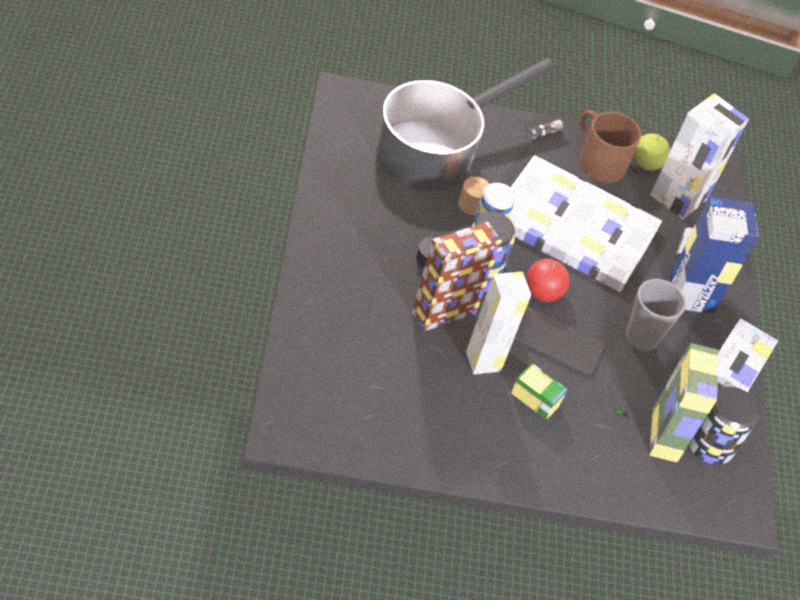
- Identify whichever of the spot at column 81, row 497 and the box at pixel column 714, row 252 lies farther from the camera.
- the spot at column 81, row 497
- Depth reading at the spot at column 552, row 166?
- 2.31 m
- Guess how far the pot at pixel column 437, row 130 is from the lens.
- 2.34 m
